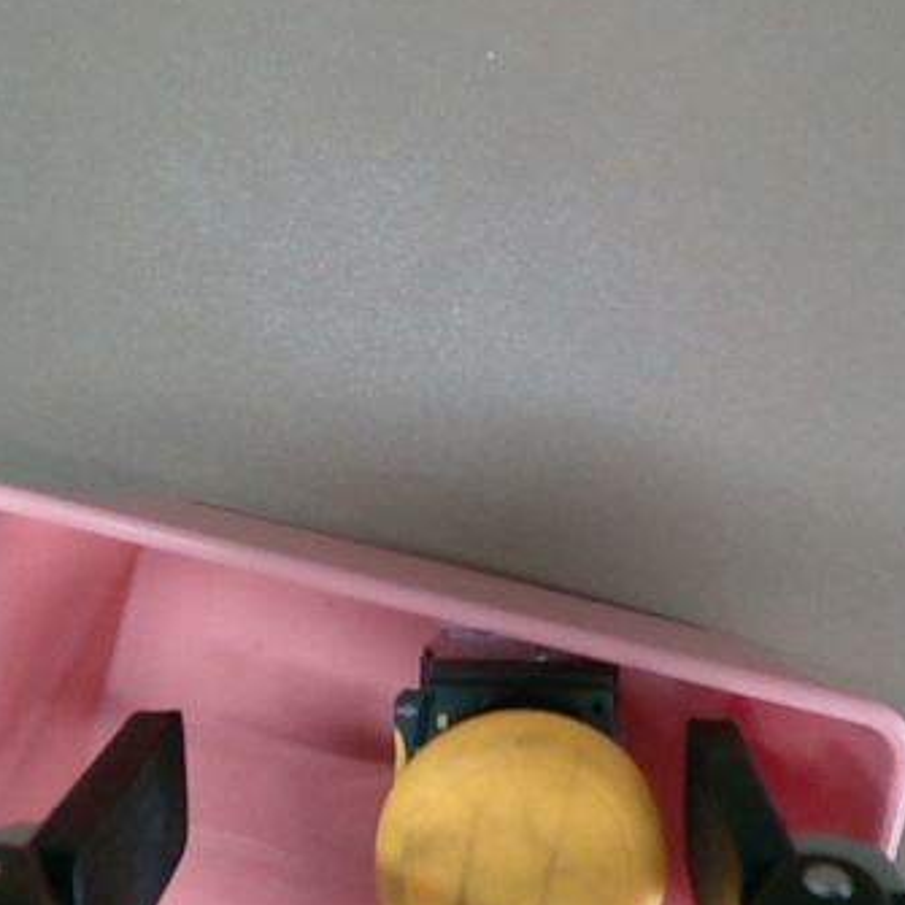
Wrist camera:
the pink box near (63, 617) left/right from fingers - Left by 6.9 centimeters.
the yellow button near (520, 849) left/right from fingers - Right by 1.2 centimeters.
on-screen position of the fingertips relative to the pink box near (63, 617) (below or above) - Below.
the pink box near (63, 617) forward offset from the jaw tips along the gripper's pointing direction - 2.5 centimeters.
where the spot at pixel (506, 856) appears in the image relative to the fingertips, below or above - Below.
